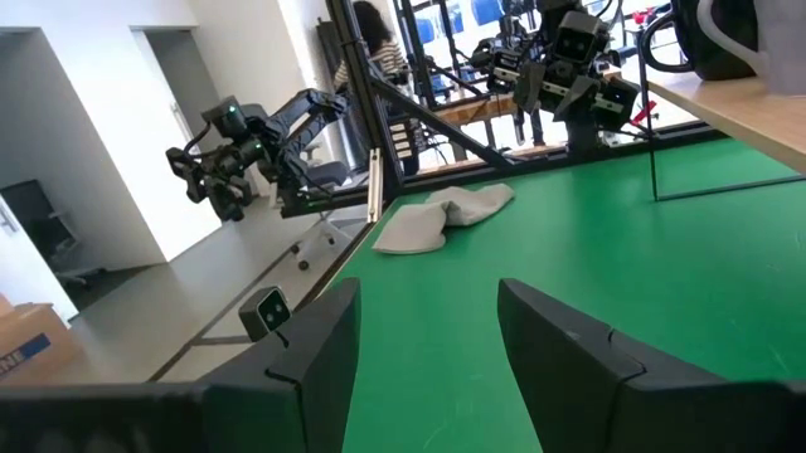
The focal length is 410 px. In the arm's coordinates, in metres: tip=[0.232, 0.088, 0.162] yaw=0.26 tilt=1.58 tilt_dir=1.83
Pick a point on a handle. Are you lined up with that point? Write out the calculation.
Handle: at (751, 57)
Where the gripper would land, going straight down: below the picture
Offset right in the picture ≈ 0.240 m
Offset up in the picture ≈ 0.208 m
Picture right, in the arm's axes = (cos(yaw), sin(yaw)) = (cos(0.26), sin(0.26)) = (0.966, 0.257)
Picture up, in the arm's axes = (-sin(yaw), cos(yaw)) = (-0.257, 0.966)
Move = offset right · picture right + offset up · picture up = 0.240 · (0.966, 0.257) + 0.208 · (-0.257, 0.966) = (0.178, 0.263) m
Target = tip + move = (0.232, 0.088) + (0.178, 0.263) = (0.410, 0.351) m
Length of the move = √(0.178² + 0.263²) = 0.318 m
Lined up (within 0.02 m)? 0.318 ≥ 0.02, so no
